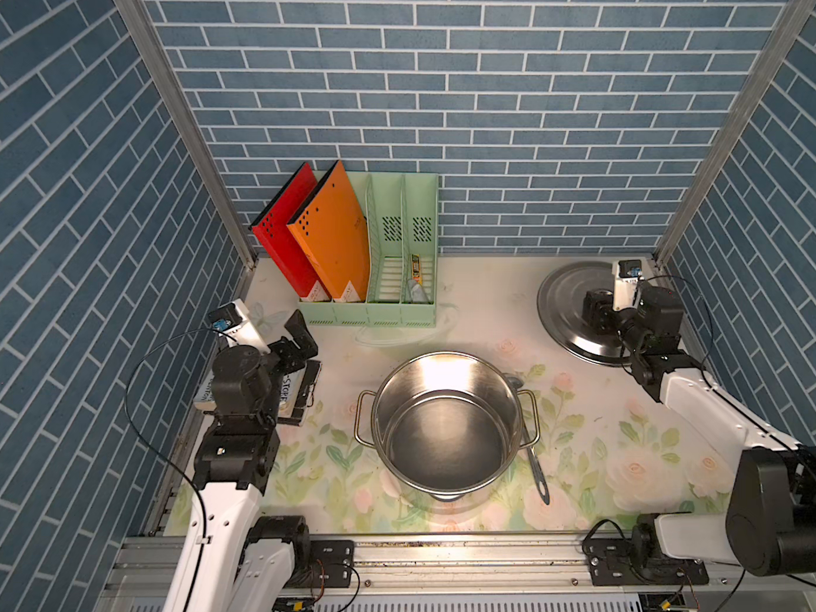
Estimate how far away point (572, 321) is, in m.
0.877
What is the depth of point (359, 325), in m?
1.063
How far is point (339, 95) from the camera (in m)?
0.914
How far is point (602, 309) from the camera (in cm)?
78.7
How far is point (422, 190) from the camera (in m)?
1.055
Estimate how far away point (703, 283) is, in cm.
109.2
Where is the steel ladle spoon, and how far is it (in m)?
(540, 482), 0.840 m
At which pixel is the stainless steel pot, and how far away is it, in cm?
(446, 426), 92.6 cm
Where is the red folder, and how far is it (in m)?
(272, 229), 0.887 m
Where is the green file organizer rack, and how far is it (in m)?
(394, 207), 1.066 m
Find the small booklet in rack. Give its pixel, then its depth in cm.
(418, 294), 111.9 cm
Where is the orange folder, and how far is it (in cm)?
(328, 230), 91.7 cm
